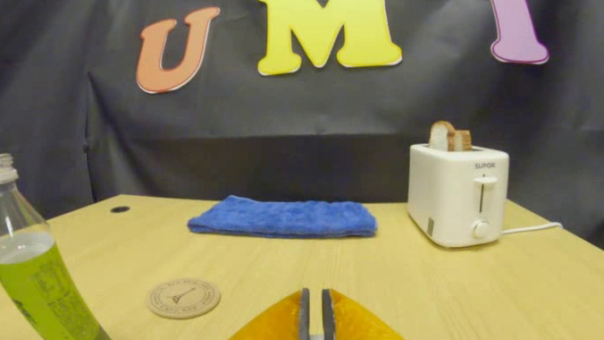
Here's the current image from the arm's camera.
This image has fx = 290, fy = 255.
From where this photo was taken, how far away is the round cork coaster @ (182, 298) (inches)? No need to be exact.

11 in

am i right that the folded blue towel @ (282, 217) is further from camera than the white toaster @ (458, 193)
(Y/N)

Y

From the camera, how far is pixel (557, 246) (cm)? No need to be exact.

30 cm

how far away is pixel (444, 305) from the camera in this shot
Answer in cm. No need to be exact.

25 cm

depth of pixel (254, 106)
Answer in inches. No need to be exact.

27 in

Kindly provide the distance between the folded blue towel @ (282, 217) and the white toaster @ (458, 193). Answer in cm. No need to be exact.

32 cm

